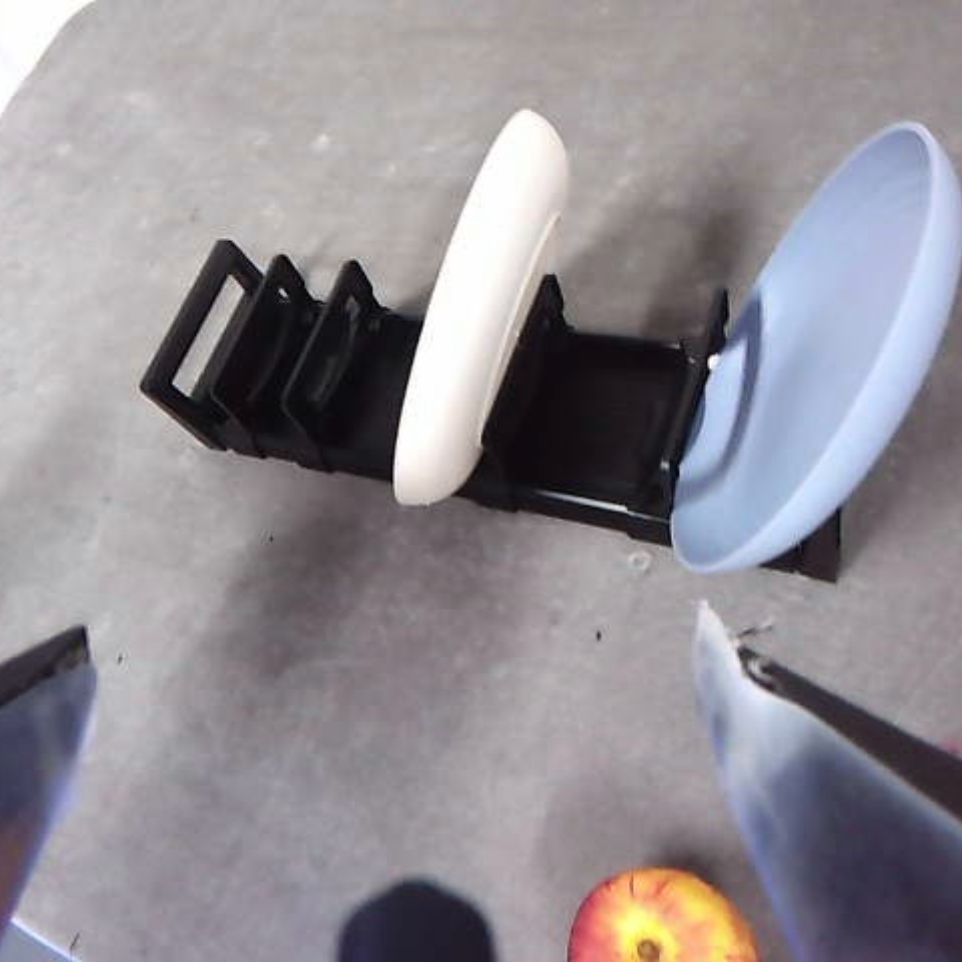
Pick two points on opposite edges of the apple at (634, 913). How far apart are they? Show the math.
Real size ~ 6.1 cm
Edge pixels: (576, 913), (740, 913)
Apparent size = 740 - 576 = 164 px
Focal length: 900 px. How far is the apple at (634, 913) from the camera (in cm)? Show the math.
Distance = focal length * real size / apparent size = 900 * 6.1 / 164 = 33.5 cm
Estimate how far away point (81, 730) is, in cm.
12.4
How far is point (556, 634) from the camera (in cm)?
47.0
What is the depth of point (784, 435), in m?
0.418
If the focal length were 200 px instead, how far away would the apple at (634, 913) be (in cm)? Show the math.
Distance = focal length * real size / apparent size = 200 * 6.1 / 164 = 7.4 cm
